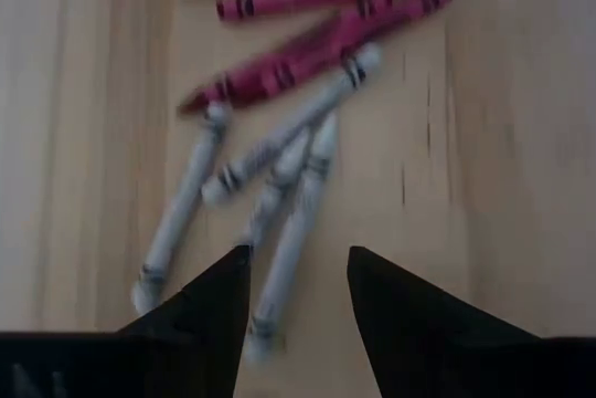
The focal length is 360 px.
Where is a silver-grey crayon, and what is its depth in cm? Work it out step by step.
Location: (264, 321)
Edge pixels: (252, 360), (334, 115)
Size in pixels = √((334 - 252)² + (360 - 115)²) = 258 px
Actual size ≈ 9.5 cm
Depth = focal length · actual size / size in pixels = 360 · 9.5 / 258 = 13.3 cm
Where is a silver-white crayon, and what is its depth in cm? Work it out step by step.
Location: (149, 285)
Edge pixels: (139, 313), (221, 104)
Size in pixels = √((221 - 139)² + (313 - 104)²) = 225 px
Actual size ≈ 8.3 cm
Depth = focal length · actual size / size in pixels = 360 · 8.3 / 225 = 13.3 cm
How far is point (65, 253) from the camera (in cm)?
14.1
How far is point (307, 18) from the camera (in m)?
0.141
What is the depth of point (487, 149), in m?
0.128
